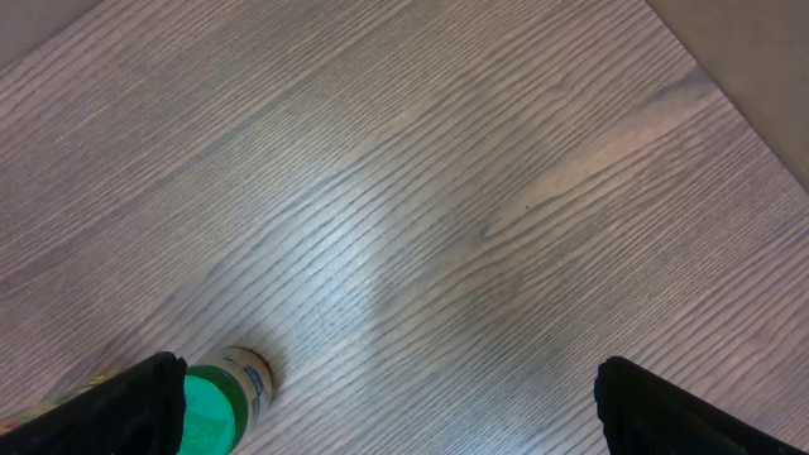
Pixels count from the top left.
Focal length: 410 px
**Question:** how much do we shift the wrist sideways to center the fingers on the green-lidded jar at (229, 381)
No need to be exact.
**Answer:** 12 cm to the left, approximately.

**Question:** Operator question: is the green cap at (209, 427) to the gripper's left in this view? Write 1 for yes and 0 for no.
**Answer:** 1

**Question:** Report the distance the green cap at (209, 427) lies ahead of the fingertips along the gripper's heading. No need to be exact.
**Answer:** That'd be 11 cm.

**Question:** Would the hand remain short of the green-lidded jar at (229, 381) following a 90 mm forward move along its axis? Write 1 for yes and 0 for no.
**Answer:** 1

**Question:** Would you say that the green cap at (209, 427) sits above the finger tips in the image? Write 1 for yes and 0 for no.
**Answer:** 0.

